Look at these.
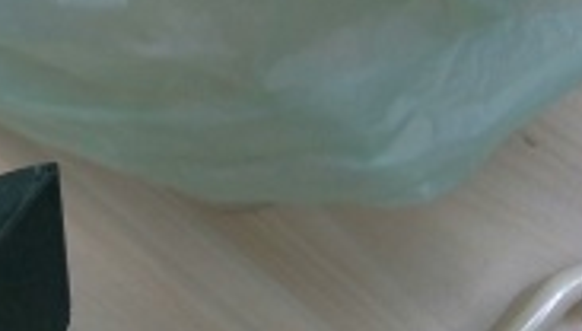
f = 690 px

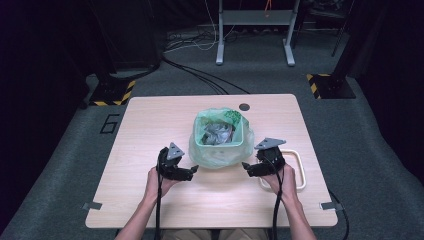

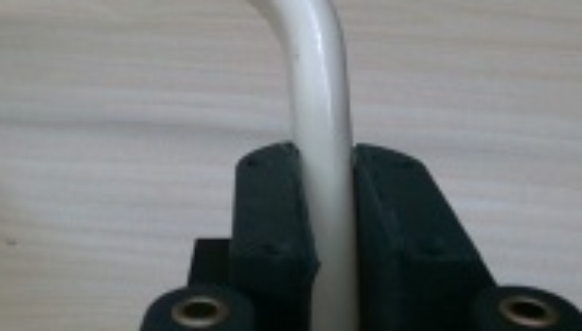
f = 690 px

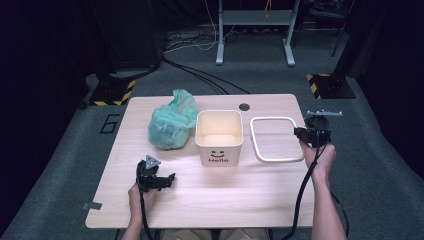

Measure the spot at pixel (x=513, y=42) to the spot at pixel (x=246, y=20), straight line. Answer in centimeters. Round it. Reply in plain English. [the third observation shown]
Roughly 12 centimetres.
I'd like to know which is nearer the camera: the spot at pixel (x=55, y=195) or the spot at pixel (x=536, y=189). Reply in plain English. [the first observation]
I'd say the spot at pixel (x=55, y=195).
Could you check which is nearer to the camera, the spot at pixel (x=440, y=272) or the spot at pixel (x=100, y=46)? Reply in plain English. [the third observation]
The nearer one is the spot at pixel (x=440, y=272).
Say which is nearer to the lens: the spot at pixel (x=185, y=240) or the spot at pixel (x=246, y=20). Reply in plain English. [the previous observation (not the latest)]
The spot at pixel (x=185, y=240), by the look of it.
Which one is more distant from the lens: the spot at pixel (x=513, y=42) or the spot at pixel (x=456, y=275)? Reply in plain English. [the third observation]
The spot at pixel (x=513, y=42) is the more distant one.
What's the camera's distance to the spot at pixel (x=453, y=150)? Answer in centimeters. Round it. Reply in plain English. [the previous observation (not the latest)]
29 centimetres or so.
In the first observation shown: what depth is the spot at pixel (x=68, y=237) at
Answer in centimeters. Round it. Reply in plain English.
Looks like 20 centimetres.
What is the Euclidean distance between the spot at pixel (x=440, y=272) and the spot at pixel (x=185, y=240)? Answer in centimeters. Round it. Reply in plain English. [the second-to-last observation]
About 21 centimetres apart.
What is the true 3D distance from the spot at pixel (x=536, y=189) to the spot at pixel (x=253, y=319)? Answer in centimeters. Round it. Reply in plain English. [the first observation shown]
10 centimetres or so.
